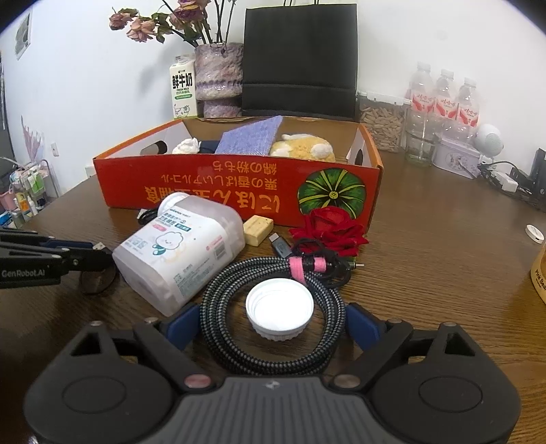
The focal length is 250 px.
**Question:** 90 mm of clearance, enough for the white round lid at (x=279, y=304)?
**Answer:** Yep

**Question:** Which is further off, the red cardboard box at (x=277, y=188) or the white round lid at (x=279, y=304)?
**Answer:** The red cardboard box

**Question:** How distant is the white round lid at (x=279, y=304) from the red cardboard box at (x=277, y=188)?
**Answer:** 111 mm

